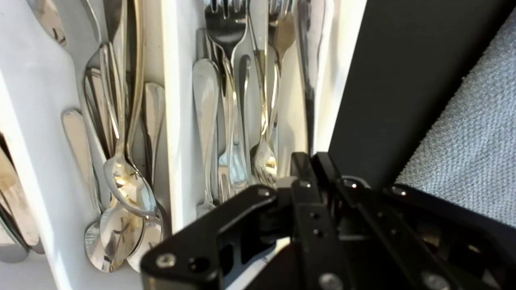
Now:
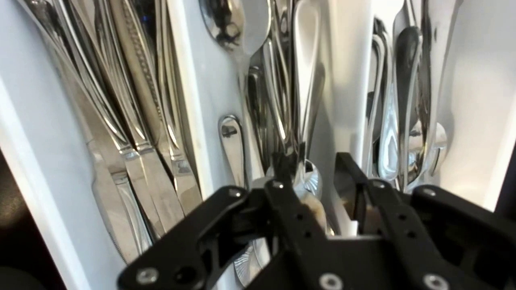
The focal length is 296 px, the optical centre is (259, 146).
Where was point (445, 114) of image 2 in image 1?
[287, 138]
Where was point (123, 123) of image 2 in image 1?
out of view
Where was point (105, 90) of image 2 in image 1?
out of view
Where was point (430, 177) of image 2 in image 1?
hidden
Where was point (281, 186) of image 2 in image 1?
on the gripper
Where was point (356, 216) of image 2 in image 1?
on the gripper
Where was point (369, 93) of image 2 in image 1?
hidden
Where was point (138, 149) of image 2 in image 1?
out of view
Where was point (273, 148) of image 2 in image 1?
[115, 147]
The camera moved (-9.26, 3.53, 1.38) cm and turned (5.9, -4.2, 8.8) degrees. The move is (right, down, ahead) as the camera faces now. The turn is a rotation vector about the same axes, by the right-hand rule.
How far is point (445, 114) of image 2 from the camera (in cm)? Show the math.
Match in image 1: (287, 138)
Lens distortion: small
With the camera's turn undone = (287, 138) rotated by (-5.9, 4.2, -8.8) degrees = (310, 163)
Parallax in x = 310 - 445 = -135 px
Pixels from centre = 310 - 259 = 51 px
Depth = (focal length * move right - pixels from centre * move ahead) / parallax = (296 * (-9.26) - 51 * 1.38) / (-135) = (-2740.96 - 70.38) / (-135) = -2811.34 / (-135) = 20.8 cm
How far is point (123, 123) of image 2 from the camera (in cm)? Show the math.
Match in image 1: out of view, so can't triangulate
Depth: about 18.3 cm
